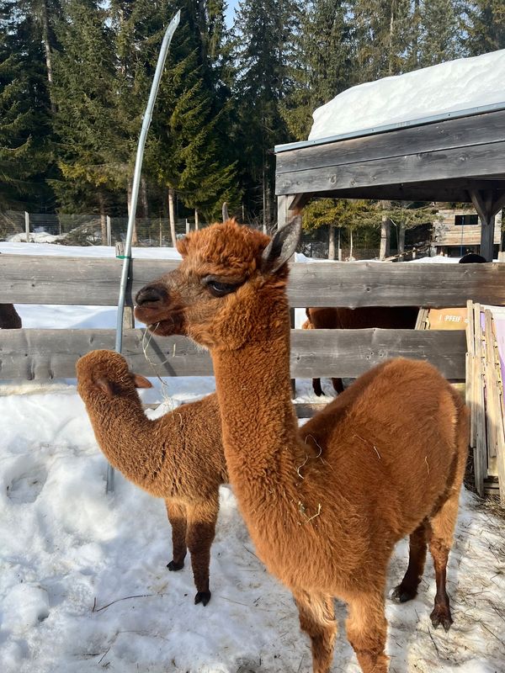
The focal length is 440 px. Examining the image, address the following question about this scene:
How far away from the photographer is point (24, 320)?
7.10m

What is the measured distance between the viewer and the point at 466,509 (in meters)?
3.92

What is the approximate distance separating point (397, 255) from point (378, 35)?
18.3 metres

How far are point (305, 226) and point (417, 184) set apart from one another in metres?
23.8

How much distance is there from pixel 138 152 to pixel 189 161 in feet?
83.1

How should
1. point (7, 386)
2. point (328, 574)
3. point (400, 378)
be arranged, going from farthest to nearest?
1. point (7, 386)
2. point (400, 378)
3. point (328, 574)

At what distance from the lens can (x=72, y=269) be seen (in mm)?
4223

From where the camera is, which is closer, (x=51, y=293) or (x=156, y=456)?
(x=156, y=456)

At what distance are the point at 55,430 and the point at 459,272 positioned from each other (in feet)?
14.6

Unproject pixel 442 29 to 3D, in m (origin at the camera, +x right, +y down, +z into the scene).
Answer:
(14.23, -23.01, 33.00)

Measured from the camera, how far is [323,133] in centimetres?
509

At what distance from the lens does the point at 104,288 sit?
169 inches

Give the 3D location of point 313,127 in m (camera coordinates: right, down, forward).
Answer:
(0.78, -2.66, 5.59)

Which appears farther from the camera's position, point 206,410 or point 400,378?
point 206,410

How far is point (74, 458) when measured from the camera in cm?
387

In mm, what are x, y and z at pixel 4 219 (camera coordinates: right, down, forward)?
(-15130, -7167, 26859)

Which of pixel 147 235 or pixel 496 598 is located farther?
pixel 147 235

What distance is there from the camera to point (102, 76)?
1088 inches

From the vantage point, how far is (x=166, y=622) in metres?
2.67

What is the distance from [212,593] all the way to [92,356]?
5.84 feet

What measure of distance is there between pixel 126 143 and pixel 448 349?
89.6ft

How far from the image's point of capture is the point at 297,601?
2.13m

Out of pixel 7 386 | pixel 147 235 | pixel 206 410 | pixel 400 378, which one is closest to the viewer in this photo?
pixel 400 378
